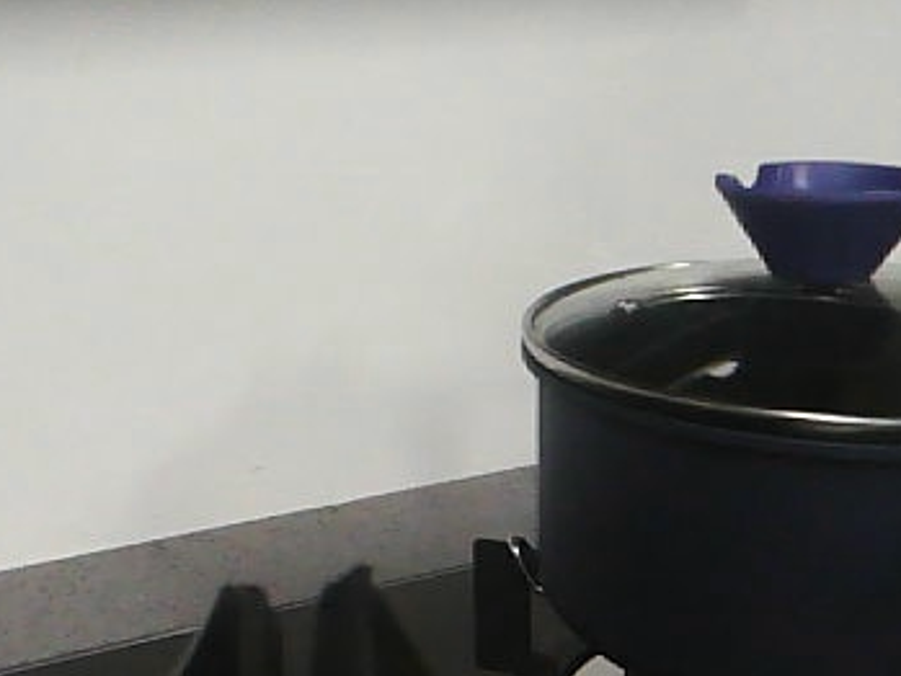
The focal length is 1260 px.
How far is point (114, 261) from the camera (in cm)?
58.3
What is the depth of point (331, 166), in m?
0.608
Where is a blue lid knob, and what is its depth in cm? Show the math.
Pixel: (822, 223)
Edges: (830, 163), (830, 285)
Size in pixels = 285 - 163 = 122 px
True size: about 3.8 cm
Distance from the camera = focal length * true size / size in pixels = 1260 * 3.8 / 122 = 39.2 cm
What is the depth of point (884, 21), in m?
0.697
